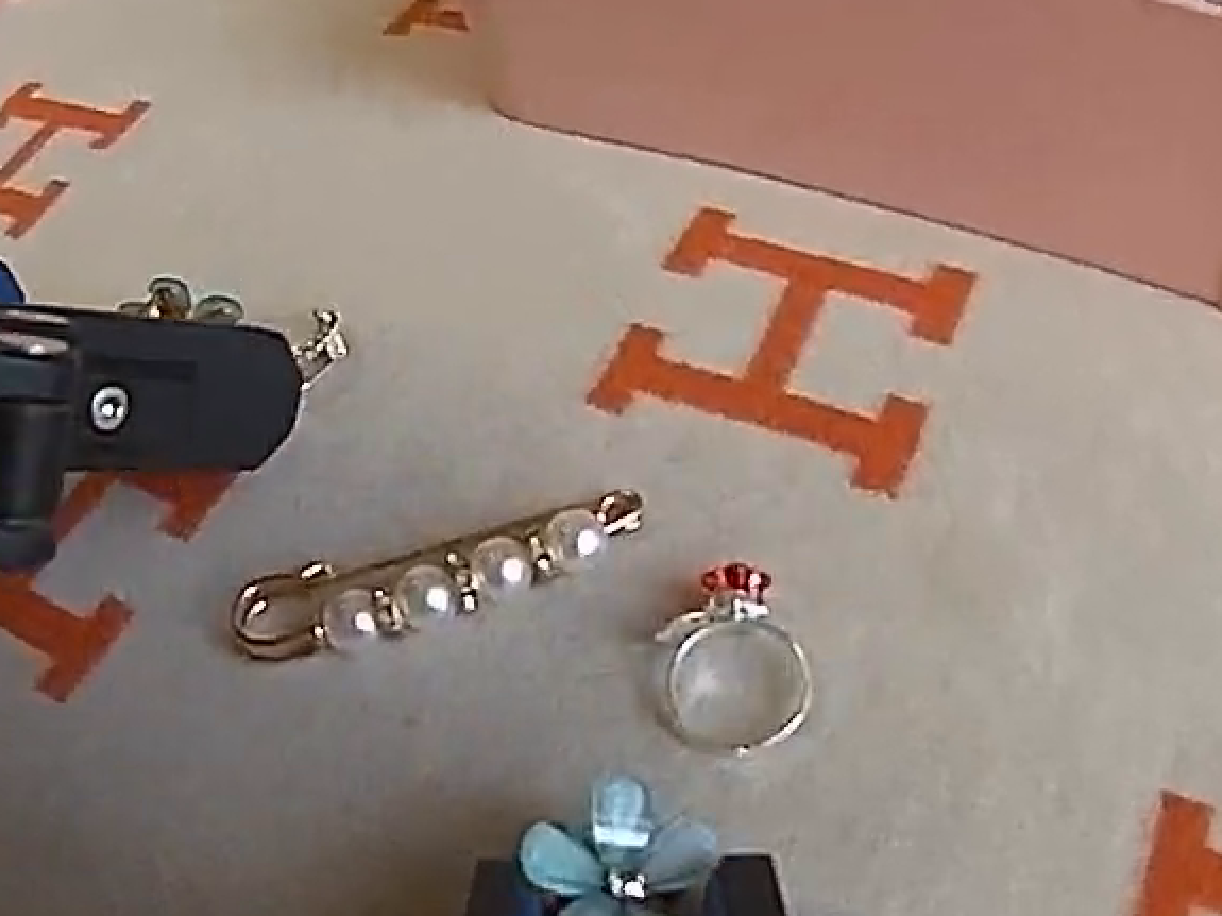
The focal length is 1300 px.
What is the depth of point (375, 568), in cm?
16.2
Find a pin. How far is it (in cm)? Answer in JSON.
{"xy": [432, 574], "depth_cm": 15.7}
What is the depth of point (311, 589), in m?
0.16
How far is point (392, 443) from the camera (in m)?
0.18
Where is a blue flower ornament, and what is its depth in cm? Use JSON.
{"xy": [615, 889], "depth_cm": 12.3}
